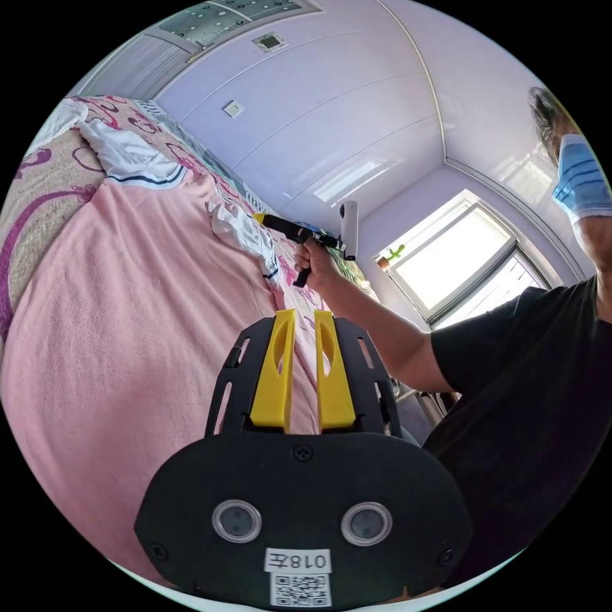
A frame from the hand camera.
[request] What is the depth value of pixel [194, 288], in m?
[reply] 0.197 m.
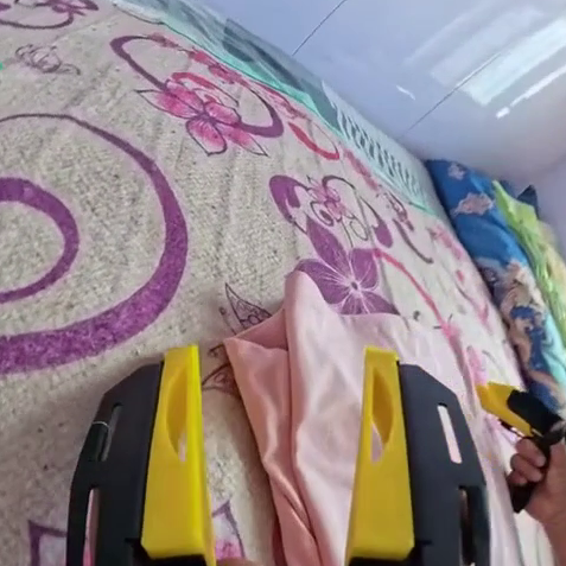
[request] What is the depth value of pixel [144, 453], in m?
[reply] 0.073 m.
